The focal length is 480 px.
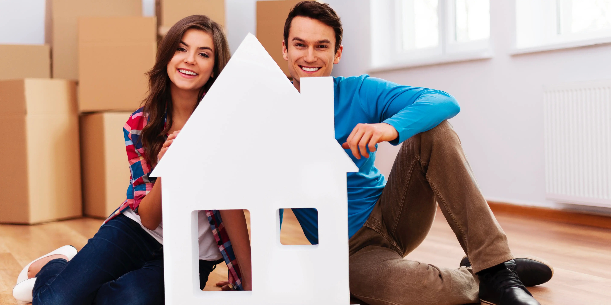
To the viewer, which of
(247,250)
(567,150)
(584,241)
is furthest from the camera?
(567,150)

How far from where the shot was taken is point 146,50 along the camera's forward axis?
8.75 feet

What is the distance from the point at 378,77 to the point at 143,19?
1570 mm

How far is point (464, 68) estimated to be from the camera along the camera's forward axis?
269 cm

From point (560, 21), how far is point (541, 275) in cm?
162

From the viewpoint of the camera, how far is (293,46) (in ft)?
4.31

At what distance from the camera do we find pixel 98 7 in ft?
9.44

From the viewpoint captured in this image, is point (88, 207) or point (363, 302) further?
point (88, 207)

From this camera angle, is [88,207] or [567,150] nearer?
[567,150]

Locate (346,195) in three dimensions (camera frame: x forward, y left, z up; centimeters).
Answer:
(80, -7, -7)

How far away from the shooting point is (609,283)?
130 centimetres

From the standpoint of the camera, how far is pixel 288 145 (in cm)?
79

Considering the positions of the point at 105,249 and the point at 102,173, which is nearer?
the point at 105,249

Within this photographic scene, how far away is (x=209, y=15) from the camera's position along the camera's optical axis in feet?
9.37

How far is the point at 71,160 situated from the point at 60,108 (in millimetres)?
301

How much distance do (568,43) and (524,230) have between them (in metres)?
0.88

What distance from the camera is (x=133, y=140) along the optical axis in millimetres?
1152

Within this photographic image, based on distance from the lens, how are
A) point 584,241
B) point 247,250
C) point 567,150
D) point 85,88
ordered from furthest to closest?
point 85,88, point 567,150, point 584,241, point 247,250

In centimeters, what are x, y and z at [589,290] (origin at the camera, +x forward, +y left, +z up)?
(123, -73, -35)

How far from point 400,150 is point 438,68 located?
181cm

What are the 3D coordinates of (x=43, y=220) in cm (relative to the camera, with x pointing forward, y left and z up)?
(262, 143, -37)

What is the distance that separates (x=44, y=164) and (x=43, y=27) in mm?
937

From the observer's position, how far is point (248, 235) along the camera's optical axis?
1563mm
